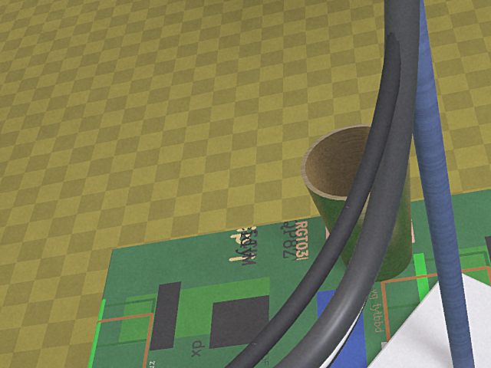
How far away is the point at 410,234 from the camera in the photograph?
52.3 cm

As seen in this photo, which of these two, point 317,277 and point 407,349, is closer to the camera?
point 317,277

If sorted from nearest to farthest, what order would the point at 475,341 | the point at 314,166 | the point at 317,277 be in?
the point at 317,277 → the point at 475,341 → the point at 314,166

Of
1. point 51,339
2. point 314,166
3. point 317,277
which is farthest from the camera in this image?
point 51,339

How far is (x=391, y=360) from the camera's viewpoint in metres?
0.47

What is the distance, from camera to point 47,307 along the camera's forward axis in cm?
155.8

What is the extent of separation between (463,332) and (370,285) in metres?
0.12

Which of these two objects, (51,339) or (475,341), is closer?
(475,341)

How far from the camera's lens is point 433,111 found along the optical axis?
0.32 metres

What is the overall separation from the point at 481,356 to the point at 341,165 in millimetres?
152

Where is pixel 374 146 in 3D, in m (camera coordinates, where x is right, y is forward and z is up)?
(0.049, 0.301, 0.014)

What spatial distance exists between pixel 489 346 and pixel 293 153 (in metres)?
1.23

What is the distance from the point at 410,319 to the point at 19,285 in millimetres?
1276

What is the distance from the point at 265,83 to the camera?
188.4 centimetres

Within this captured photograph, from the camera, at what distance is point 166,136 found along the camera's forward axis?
1.84 m

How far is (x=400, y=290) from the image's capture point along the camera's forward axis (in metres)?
0.53

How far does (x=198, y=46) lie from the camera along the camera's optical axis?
208.4 centimetres

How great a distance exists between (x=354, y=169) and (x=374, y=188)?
0.21m

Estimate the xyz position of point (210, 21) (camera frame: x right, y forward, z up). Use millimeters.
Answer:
(-96, 2158, 447)

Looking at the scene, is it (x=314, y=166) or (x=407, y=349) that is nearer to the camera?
(x=407, y=349)

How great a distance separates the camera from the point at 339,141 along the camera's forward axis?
0.52 meters

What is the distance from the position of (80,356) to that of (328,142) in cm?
105.5

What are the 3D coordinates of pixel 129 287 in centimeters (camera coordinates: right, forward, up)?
(-8.8, 59.5, -7.8)
